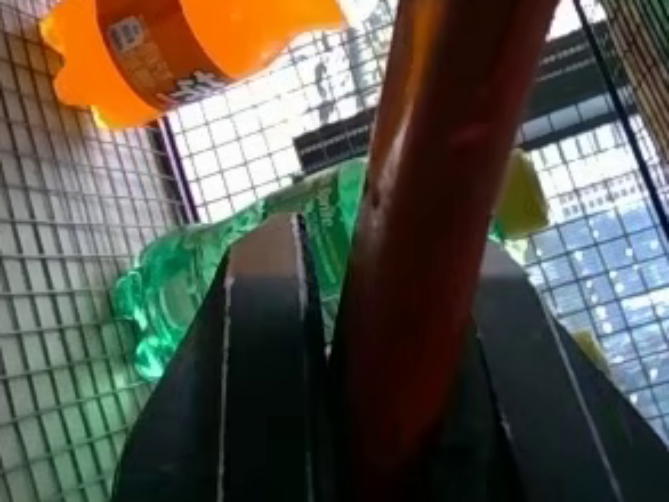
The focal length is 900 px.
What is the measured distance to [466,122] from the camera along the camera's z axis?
5.7 centimetres

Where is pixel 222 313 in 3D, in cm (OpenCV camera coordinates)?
(-1.0, 0.5, 7.7)

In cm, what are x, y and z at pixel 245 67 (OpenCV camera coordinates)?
(-3.5, -7.2, 34.6)

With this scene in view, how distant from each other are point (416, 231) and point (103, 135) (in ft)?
1.108

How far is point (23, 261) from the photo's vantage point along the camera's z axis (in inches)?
11.53

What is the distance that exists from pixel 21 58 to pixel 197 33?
6.9 centimetres

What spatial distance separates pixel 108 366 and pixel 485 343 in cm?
27.2

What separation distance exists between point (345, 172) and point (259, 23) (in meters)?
0.067

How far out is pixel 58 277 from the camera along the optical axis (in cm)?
31.0

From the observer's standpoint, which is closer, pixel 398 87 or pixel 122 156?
pixel 398 87

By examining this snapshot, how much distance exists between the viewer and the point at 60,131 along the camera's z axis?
34.2 centimetres

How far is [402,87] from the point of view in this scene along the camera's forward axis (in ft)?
0.190

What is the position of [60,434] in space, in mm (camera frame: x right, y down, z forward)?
(-86, 57, 283)

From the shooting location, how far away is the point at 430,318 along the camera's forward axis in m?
0.064

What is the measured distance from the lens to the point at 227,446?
6.4cm

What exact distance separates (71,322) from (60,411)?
3.6 cm

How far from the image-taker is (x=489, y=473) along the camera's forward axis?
0.065m

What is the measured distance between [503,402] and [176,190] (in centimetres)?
38.2

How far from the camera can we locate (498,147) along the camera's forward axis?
5.8 cm
